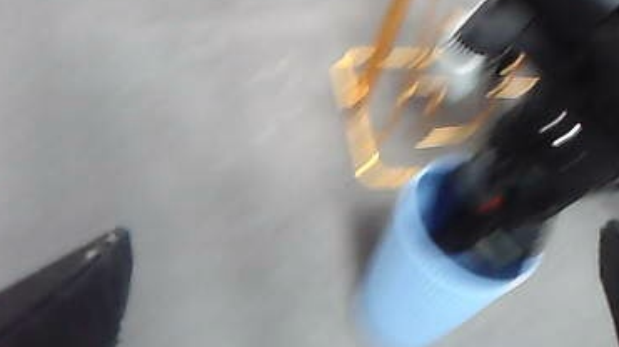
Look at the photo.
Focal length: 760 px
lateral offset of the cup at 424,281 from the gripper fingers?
Right by 3 cm.

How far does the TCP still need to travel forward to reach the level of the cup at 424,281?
21 cm.

